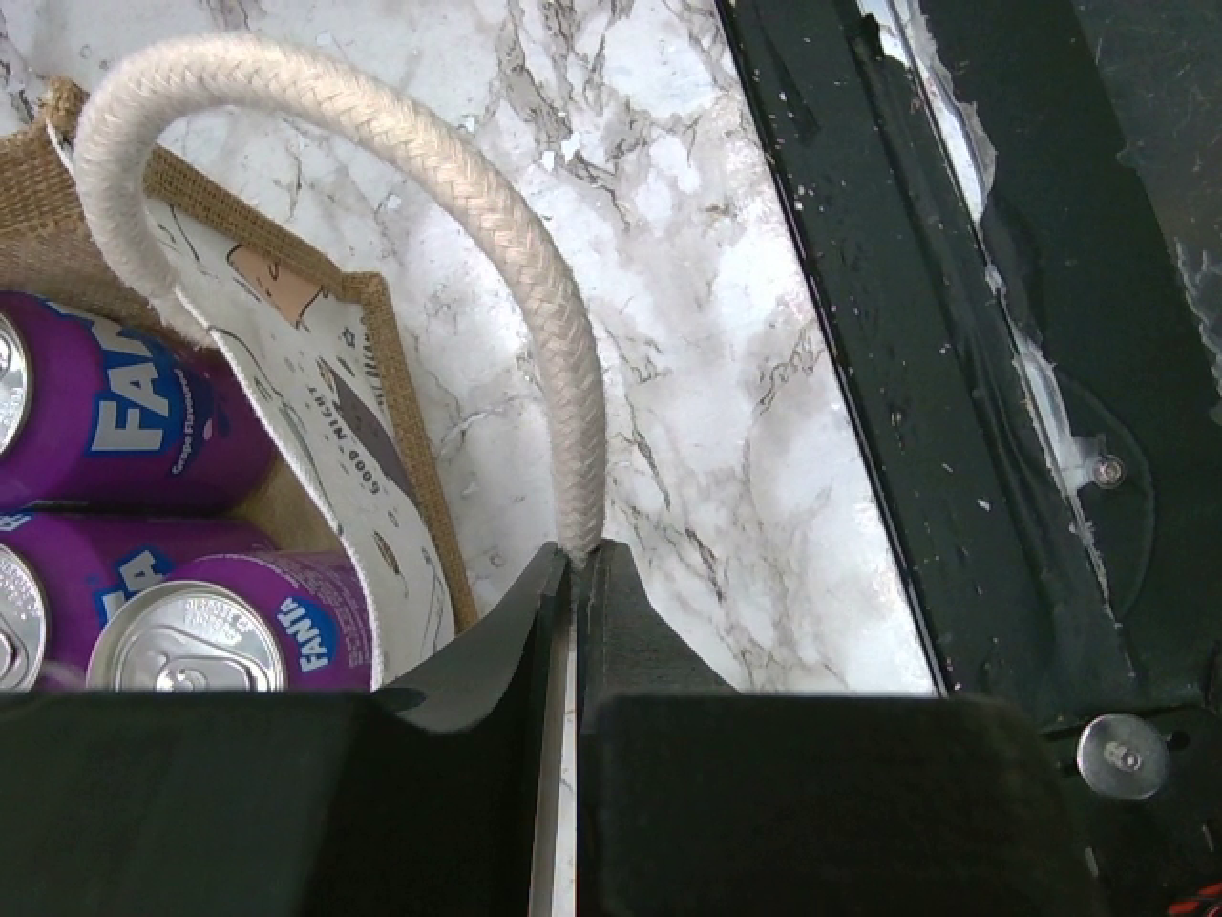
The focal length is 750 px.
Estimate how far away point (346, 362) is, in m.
0.277
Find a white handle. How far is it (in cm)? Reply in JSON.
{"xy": [176, 77], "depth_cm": 10.3}
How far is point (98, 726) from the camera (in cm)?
3.2
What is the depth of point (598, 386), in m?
0.122
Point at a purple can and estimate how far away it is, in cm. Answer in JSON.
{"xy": [121, 421], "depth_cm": 22.1}
